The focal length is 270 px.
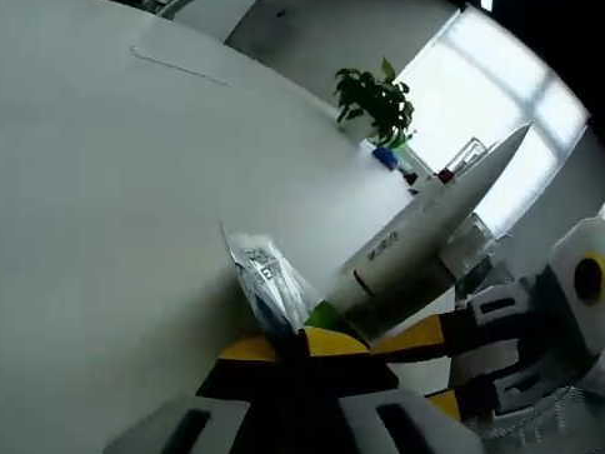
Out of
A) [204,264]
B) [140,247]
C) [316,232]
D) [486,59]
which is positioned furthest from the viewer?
[486,59]

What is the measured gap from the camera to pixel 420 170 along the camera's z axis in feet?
7.379

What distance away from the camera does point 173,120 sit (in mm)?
226

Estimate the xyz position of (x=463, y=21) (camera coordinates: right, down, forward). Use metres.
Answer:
(1.730, -2.077, 1.744)

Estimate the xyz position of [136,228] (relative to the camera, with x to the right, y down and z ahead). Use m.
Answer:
(-0.091, 0.002, 0.127)

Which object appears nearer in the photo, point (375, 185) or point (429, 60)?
point (375, 185)

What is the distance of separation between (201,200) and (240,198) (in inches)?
1.63

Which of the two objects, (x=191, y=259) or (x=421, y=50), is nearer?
(x=191, y=259)

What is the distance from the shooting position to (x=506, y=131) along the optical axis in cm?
180.9

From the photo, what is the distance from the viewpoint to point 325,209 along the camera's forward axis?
318 mm

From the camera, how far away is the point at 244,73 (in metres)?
0.627

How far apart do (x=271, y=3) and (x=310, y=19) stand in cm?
73.7

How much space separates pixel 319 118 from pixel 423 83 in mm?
1973

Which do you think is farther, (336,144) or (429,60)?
(429,60)

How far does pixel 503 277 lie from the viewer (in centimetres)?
148.4

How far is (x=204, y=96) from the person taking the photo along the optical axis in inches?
12.74

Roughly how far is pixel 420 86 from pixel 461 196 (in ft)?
8.619

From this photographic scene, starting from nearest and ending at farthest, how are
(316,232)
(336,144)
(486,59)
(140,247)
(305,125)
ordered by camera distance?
(140,247)
(316,232)
(305,125)
(336,144)
(486,59)

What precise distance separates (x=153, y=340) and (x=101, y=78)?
26.6cm

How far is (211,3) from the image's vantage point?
183.4 cm

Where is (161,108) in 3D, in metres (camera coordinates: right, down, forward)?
(-0.146, -0.122, 0.228)

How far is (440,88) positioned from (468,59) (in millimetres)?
481

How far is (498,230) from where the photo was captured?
6.503 ft
